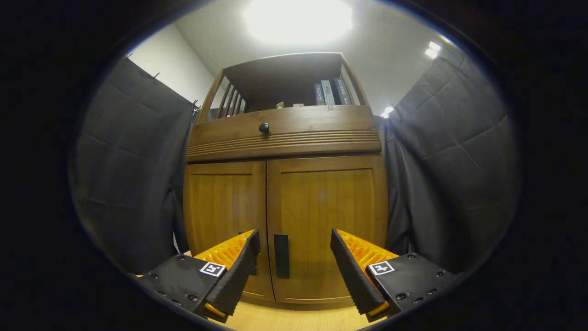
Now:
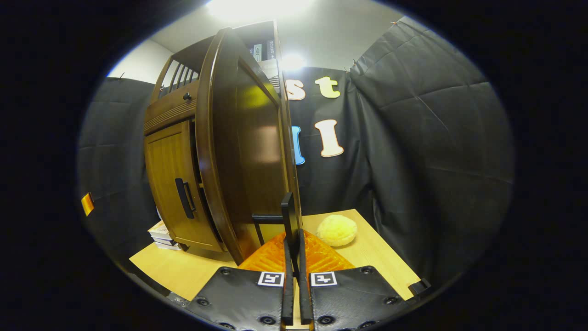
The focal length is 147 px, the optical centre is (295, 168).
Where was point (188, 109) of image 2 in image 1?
[265, 146]
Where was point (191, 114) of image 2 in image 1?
[270, 154]
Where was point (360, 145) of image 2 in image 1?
[399, 196]
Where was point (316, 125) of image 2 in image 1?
hidden
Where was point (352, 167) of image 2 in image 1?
[390, 216]
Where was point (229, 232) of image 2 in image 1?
moved
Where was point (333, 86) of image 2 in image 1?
hidden
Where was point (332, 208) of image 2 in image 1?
hidden
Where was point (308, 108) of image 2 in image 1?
hidden
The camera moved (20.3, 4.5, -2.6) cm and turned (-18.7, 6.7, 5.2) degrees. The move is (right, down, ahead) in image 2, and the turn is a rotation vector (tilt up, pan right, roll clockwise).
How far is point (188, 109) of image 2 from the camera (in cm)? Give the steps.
In image 1: (265, 146)
Lens distortion: too large to triangulate
Depth ~ 32.5 cm
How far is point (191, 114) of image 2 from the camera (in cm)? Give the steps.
In image 1: (270, 154)
Lens distortion: too large to triangulate
Depth ~ 32.7 cm
